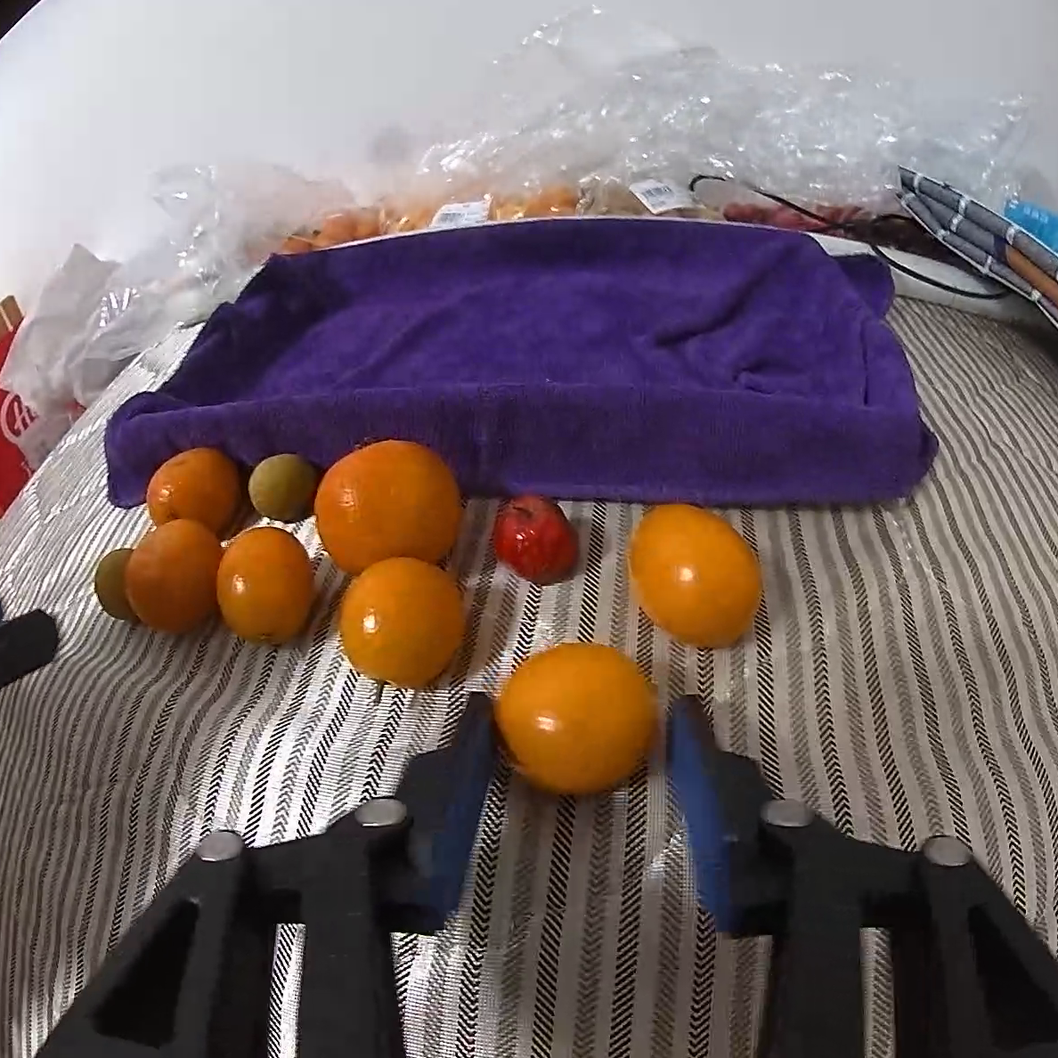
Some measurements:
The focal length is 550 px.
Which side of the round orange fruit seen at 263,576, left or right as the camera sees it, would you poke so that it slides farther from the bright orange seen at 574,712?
right

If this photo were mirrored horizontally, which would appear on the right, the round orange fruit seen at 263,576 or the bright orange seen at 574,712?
the round orange fruit

